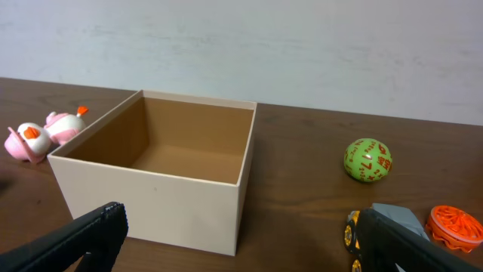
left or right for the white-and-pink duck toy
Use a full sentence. For alignment with the white-and-pink duck toy, the direction of travel is left.
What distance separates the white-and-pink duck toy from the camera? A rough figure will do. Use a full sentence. Measured from the camera, the white-and-pink duck toy is 348 mm away.
